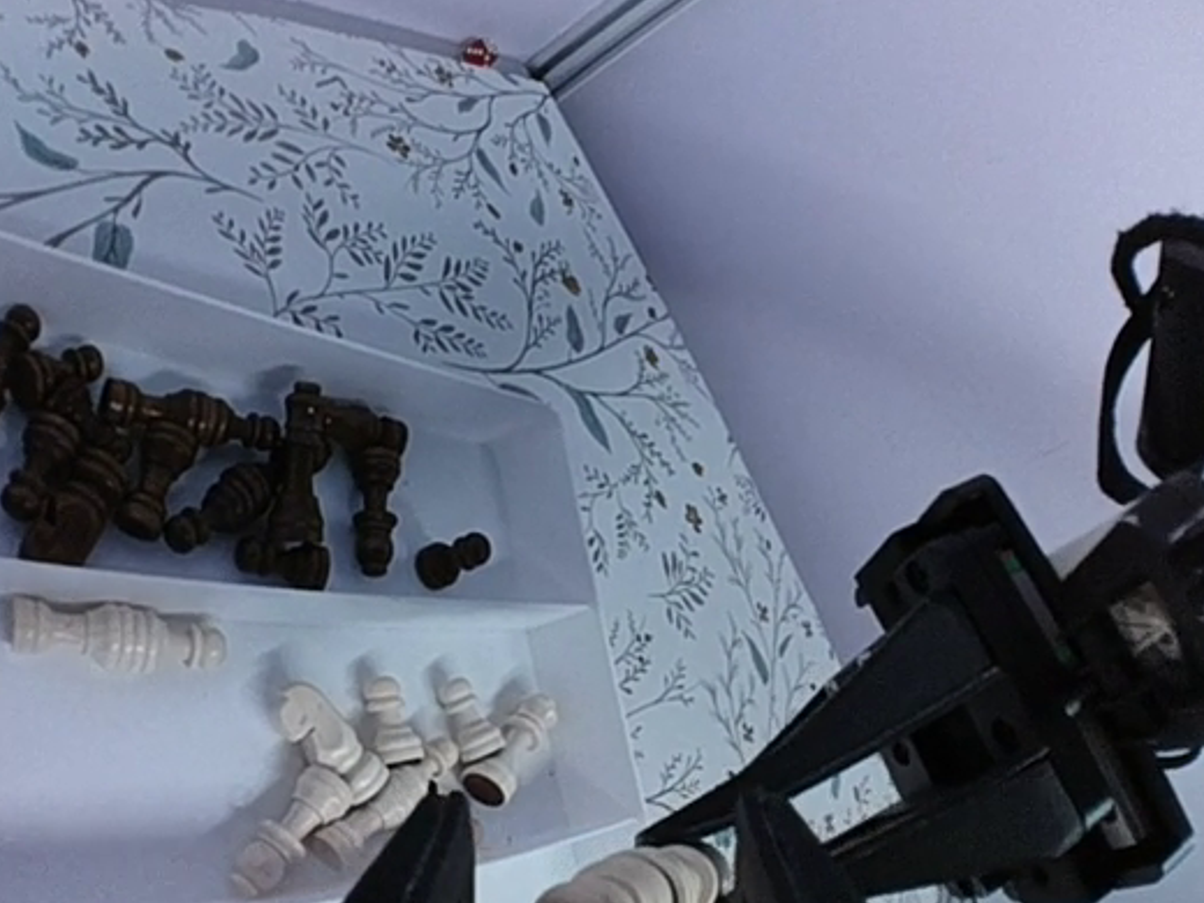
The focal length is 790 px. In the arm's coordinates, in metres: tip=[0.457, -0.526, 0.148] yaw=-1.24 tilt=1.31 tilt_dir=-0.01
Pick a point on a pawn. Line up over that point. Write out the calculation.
Pawn: at (441, 561)
Going straight down, the gripper lands at: (184, 858)
Gap right in the image ≈ 0.062 m
Gap up in the image ≈ 0.115 m
Image right, in the arm's axes = (cos(yaw), sin(yaw)) = (cos(-1.24), sin(-1.24)) = (0.325, -0.946)
Image up, in the arm's axes = (-sin(yaw), cos(yaw)) = (0.946, 0.325)
Move = gap right · image right + gap up · image up = 0.062 · (0.325, -0.946) + 0.115 · (0.946, 0.325) = (0.129, -0.021) m
Target = tip + move = (0.457, -0.526) + (0.129, -0.021) = (0.586, -0.547) m
Length of the move = √(0.129² + (-0.021)²) = 0.131 m
Already lined up (within 0.02 m)? 0.131 ≥ 0.02, so no
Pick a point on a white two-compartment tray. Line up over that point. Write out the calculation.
White two-compartment tray: at (56, 799)
Going straight down, the gripper lands at: (184, 858)
Gap right in the image ≈ -0.037 m
Gap up in the image ≈ 0.004 m
Image right, in the arm's axes = (cos(yaw), sin(yaw)) = (cos(-1.24), sin(-1.24)) = (0.325, -0.946)
Image up, in the arm's axes = (-sin(yaw), cos(yaw)) = (0.946, 0.325)
Move = gap right · image right + gap up · image up = -0.037 · (0.325, -0.946) + 0.004 · (0.946, 0.325) = (-0.008, 0.036) m
Target = tip + move = (0.457, -0.526) + (-0.008, 0.036) = (0.449, -0.490) m
Length of the move = √((-0.008)² + 0.036²) = 0.037 m
Already lined up (within 0.02 m)? 0.037 ≥ 0.02, so no
